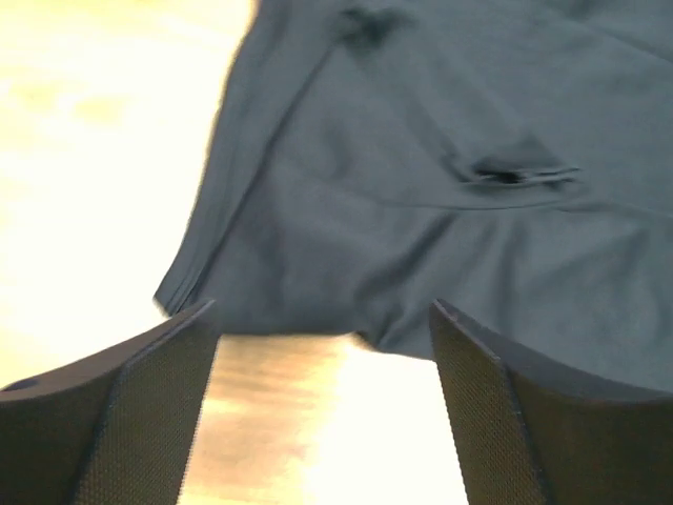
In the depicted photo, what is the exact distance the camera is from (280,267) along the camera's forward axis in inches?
8.18

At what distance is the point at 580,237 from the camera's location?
0.252 m

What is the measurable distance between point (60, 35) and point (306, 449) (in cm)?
23.7

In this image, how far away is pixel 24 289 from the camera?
0.599 ft

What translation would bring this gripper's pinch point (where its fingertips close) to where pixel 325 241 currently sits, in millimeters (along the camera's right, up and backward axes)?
(-1, 27, -66)

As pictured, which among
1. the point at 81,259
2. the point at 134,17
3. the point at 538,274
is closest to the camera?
the point at 81,259

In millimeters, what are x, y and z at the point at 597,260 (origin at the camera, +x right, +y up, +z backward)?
(160, -2, -252)

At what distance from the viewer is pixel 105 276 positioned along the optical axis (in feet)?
0.626

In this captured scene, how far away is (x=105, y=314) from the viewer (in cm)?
18.9

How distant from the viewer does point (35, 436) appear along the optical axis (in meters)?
0.061

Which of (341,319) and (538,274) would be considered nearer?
(341,319)

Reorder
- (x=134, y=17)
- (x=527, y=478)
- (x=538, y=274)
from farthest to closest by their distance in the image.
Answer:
(x=538, y=274)
(x=134, y=17)
(x=527, y=478)

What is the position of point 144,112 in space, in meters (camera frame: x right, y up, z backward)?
(-0.097, 0.073, -0.204)

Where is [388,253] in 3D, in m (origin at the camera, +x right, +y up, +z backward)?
(0.027, 0.002, -0.222)

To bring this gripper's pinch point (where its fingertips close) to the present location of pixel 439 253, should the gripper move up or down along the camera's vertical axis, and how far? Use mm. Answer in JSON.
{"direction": "up", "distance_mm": 21}

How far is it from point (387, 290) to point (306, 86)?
11.9cm

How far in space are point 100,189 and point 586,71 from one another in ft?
0.993

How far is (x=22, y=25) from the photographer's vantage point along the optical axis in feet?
0.647

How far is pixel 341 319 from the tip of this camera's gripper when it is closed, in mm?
64

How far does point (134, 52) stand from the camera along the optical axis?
0.207 metres

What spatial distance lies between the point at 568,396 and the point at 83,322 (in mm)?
196

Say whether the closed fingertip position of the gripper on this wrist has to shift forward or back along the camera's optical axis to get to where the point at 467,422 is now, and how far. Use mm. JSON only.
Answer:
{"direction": "back", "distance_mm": 42}

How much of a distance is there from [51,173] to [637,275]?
1.095ft

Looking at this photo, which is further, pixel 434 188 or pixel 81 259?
pixel 434 188

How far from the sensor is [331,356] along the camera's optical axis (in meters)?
0.209

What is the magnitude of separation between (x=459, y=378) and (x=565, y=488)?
5.0cm

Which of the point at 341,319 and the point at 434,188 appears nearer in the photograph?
the point at 341,319
